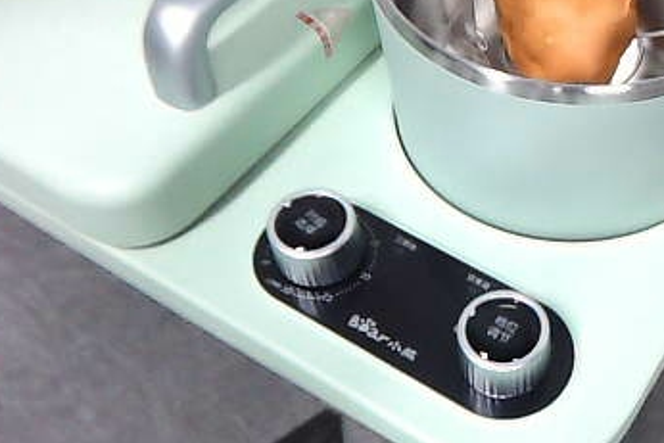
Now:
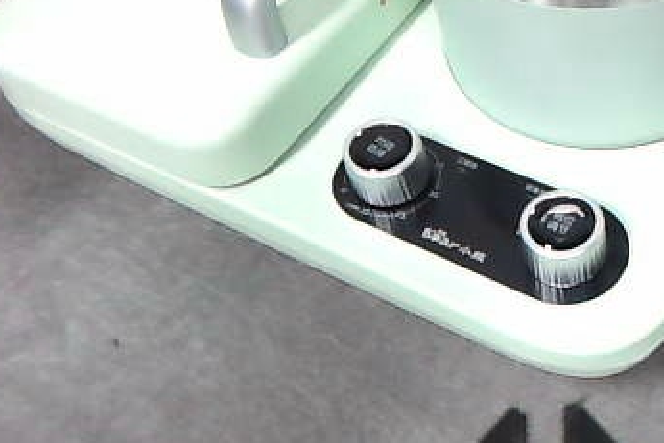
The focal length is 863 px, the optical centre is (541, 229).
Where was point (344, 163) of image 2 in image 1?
[267, 236]
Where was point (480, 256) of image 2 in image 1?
[411, 353]
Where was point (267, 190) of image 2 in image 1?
[179, 255]
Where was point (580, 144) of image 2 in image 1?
[531, 233]
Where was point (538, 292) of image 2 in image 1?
[471, 401]
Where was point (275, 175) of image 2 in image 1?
[189, 238]
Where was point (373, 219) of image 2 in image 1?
[295, 300]
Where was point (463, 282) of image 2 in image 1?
[389, 383]
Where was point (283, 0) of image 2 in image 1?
[215, 44]
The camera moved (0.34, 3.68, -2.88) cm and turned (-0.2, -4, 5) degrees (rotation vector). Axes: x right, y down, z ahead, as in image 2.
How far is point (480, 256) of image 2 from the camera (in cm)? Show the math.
In image 1: (411, 353)
Lens distortion: small
Corrected for the turn = (411, 353) rotated by (0.2, 4, -5) degrees = (483, 357)
Disparity in y = 357 − 256 = 101 px
Pixels from centre = 357 − 229 = 128 px
Depth = (focal length × move down − pixels from centre × move ahead) ÷ disparity = (863 × 3.68 − 128 × (-2.88)) ÷ 101 = (3175.84 − (-368.64)) ÷ 101 = 3544.48 ÷ 101 = 35.1 cm
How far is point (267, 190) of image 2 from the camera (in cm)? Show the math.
In image 1: (179, 255)
Lens distortion: small
Corrected for the turn = (179, 255) rotated by (0.2, 4, -5) degrees = (251, 279)
Disparity in y = 279 − 190 = 89 px
Pixels from centre = 279 − 229 = 50 px
Depth = (focal length × move down − pixels from centre × move ahead) ÷ disparity = (863 × 3.68 − 50 × (-2.88)) ÷ 89 = (3175.84 − (-144)) ÷ 89 = 3319.84 ÷ 89 = 37.3 cm
